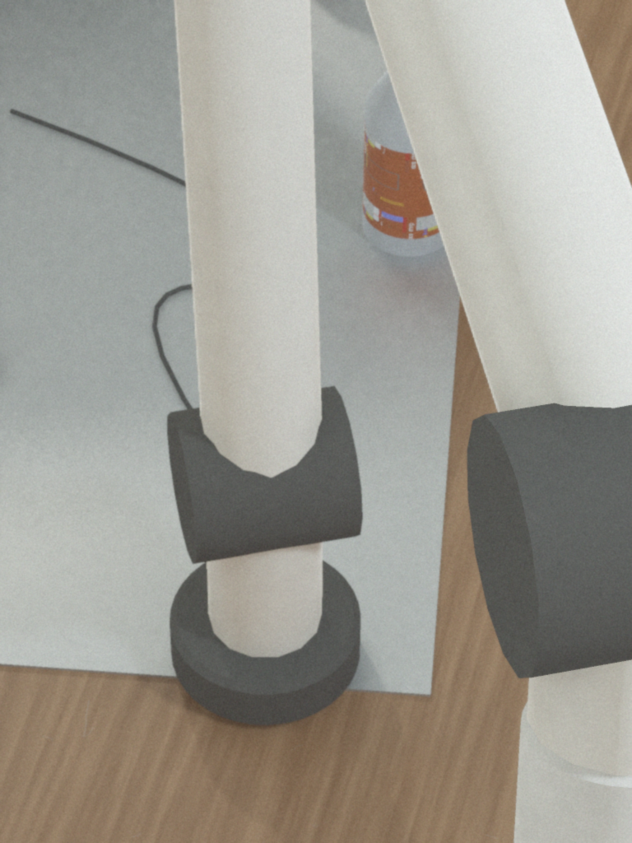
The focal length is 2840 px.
So how far away from us is point (219,110) in this picture, in metres?
1.3 m.
What distance separates point (425,558) from point (311,313), in metres?
0.3 m.
Estimate the true distance between point (219,110) and point (255,687). In metres, please.
0.4 m.
Which object lies further away from the lens, point (377,33) or point (243,631)?
Point (243,631).
What is the distance between the camera and point (426,211), in metres?
1.8 m.
distance from camera to point (311,313), in metres?
1.4 m.
For this image, determine the depth of point (425,558). In metres, please.
1.6 m.
